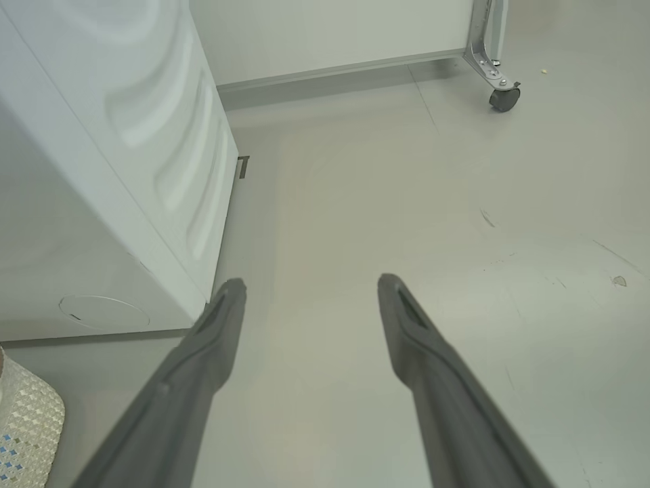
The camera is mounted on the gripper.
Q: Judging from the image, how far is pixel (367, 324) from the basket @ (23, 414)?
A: about 43.3 centimeters
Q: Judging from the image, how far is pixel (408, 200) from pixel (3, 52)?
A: about 56.1 centimeters
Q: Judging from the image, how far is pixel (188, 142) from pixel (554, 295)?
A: about 57.5 centimeters
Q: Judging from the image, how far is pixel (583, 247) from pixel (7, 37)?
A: about 71.4 centimeters
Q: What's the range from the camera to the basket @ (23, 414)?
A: about 35.9 centimeters
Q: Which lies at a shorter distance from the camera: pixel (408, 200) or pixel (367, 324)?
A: pixel (367, 324)
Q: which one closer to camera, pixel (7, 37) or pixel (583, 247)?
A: pixel (7, 37)
